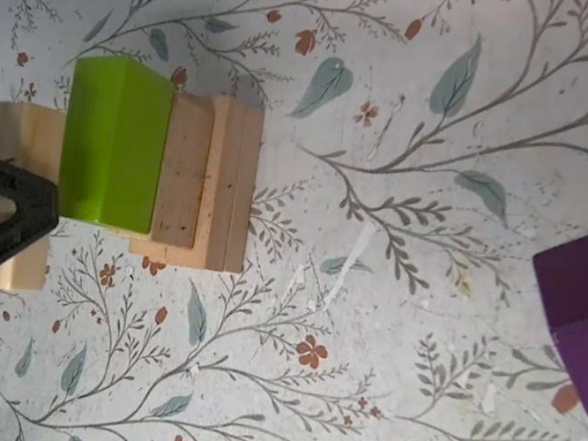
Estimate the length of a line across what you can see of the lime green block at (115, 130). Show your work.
True size ≈ 6.0 cm
Edge pixels: (99, 223), (129, 58)
Size in pixels = √((129 - 99)² + (223 - 58)²) = 168 px
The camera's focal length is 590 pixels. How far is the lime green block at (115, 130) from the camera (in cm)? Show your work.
Distance from the camera = focal length × true size / size in pixels = 590 × 6.0 / 168 = 21.1 cm
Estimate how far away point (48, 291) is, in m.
0.37
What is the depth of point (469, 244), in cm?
23.4
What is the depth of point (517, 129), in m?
0.23
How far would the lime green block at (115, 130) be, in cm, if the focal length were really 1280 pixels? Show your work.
Distance from the camera = focal length × true size / size in pixels = 1280 × 6.0 / 168 = 45.7 cm
